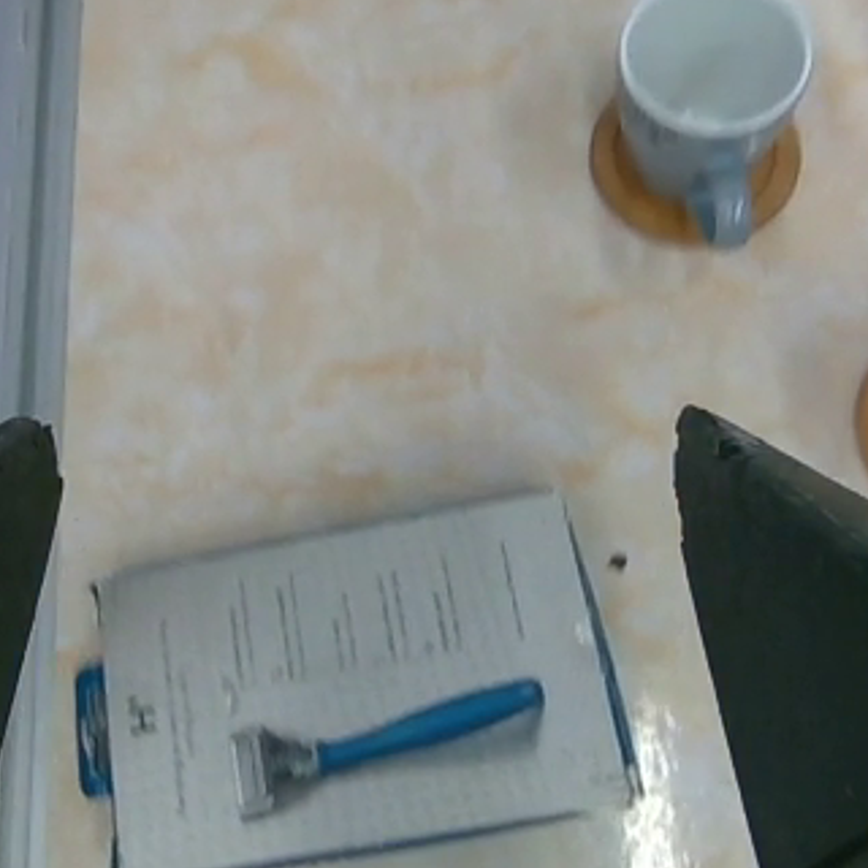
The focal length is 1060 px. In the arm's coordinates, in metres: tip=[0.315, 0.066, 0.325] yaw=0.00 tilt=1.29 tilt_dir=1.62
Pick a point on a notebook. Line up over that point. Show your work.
Notebook: at (318, 636)
Where the gripper would land: (497, 644)
Gap right in the picture ≈ -0.067 m
Gap up in the picture ≈ 0.005 m
Picture right, in the arm's axes = (cos(yaw), sin(yaw)) = (cos(0.00), sin(0.00)) = (1.000, 0.000)
Picture up, in the arm's axes = (-sin(yaw), cos(yaw)) = (0.000, 1.000)
Move = gap right × picture right + gap up × picture up = -0.067 × (1.000, 0.000) + 0.005 × (0.000, 1.000) = (-0.067, 0.005) m
New position = tip + move = (0.315, 0.066) + (-0.067, 0.005) = (0.248, 0.071) m
Length of the move = √((-0.067)² + 0.005²) = 0.067 m
Lined up before moving (within 0.02 m)? 0.067 ≥ 0.02, so no
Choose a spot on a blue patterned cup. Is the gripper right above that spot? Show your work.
Blue patterned cup: at (714, 58)
Where the gripper would land: (497, 644)
Gap right in the picture ≈ 0.099 m
Gap up in the picture ≈ 0.210 m
Picture right, in the arm's axes = (cos(yaw), sin(yaw)) = (cos(0.00), sin(0.00)) = (1.000, 0.000)
Picture up, in the arm's axes = (-sin(yaw), cos(yaw)) = (0.000, 1.000)
Move = gap right × picture right + gap up × picture up = 0.099 × (1.000, 0.000) + 0.210 × (0.000, 1.000) = (0.099, 0.210) m
New position = tip + move = (0.315, 0.066) + (0.099, 0.210) = (0.414, 0.276) m
Length of the move = √(0.099² + 0.210²) = 0.232 m
Lined up (within 0.02 m)? 0.232 ≥ 0.02, so no
